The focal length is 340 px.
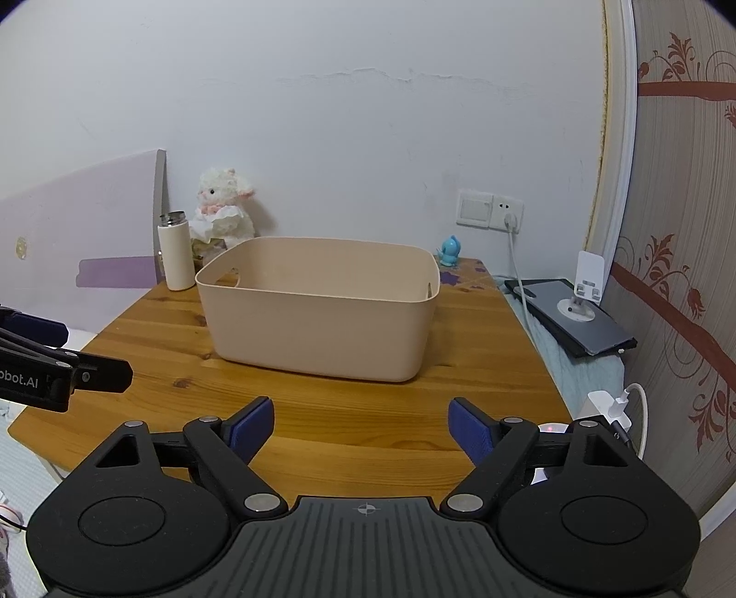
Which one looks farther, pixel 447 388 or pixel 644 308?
pixel 644 308

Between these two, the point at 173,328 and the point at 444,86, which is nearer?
the point at 173,328

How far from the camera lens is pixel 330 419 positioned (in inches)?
14.09

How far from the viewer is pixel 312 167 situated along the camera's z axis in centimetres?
76.9

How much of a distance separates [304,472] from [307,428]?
5.9 cm

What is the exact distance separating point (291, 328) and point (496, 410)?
0.836 ft

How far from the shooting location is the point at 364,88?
2.184 ft

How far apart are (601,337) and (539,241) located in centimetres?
33.0

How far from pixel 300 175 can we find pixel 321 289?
0.386 m

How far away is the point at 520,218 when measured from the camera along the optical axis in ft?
2.609

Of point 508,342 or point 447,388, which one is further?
point 508,342

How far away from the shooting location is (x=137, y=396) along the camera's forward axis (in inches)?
14.08

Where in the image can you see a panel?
(680, 230)

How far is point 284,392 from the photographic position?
391 mm

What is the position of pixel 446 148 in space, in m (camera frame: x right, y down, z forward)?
(0.191, -0.416, 0.730)

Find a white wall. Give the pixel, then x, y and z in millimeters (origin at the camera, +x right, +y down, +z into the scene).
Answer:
(322, 115), at (-104, -490, 702)

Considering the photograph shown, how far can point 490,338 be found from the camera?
0.517 meters

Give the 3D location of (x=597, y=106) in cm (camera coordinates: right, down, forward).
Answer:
(61.1, -57.2, 61.5)

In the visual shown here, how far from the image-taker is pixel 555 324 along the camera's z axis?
2.156 feet

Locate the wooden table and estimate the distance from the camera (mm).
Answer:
(322, 413), 366 mm
